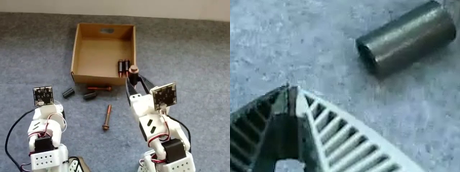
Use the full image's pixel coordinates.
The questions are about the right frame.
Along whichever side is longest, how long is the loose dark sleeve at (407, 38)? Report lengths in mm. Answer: Approximately 36 mm.
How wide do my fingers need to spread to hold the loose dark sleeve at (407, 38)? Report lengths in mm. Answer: roughly 16 mm
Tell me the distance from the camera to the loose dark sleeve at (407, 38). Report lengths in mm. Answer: That's 167 mm.
